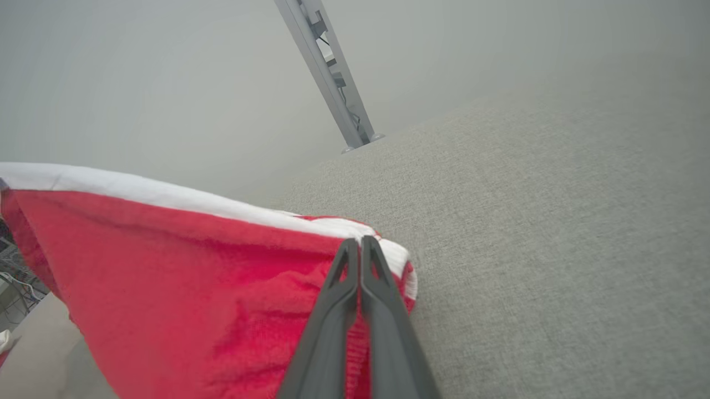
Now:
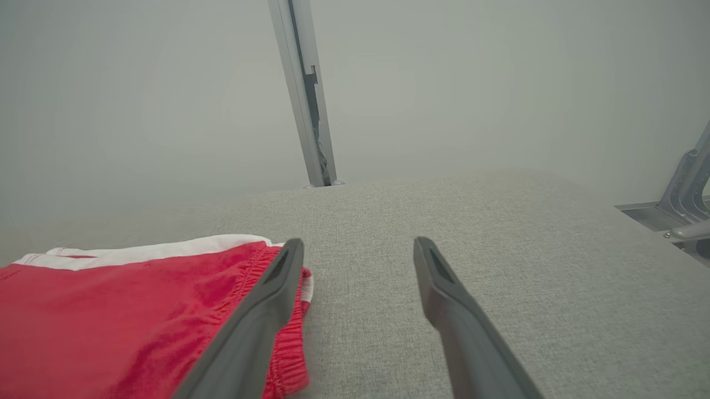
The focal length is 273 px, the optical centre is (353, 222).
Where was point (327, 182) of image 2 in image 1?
[365, 138]
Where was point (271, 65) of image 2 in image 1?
[274, 27]
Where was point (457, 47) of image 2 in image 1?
out of view
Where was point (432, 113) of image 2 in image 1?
[468, 22]
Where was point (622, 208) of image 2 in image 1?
out of view
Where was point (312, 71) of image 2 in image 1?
[317, 18]
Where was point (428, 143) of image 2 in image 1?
[470, 61]
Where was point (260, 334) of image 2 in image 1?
on the gripper
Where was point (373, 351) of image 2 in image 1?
[466, 332]
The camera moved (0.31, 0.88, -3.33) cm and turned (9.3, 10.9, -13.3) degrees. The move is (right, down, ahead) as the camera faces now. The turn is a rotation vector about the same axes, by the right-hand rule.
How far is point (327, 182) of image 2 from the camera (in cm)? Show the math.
Same point in image 1: (365, 138)
Lens distortion: small
Corrected for the turn = (365, 138) rotated by (-9.3, -10.9, 13.3) degrees = (327, 183)
Disparity in y = 183 - 182 = 1 px, too small to triangulate
Estimated depth ≈ 72.0 cm
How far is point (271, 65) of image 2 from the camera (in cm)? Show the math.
Same point in image 1: (274, 27)
Lens distortion: small
Corrected for the turn = (274, 27) rotated by (-9.3, -10.9, 13.3) degrees = (267, 61)
Disparity in x = 267 - 271 = -4 px, too small to triangulate
Estimated depth ≈ 55.7 cm
